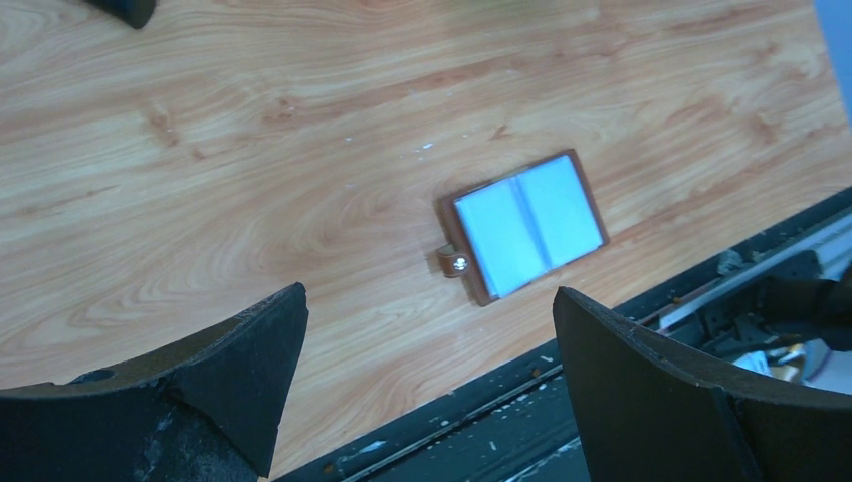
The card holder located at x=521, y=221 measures 3.9 in across.
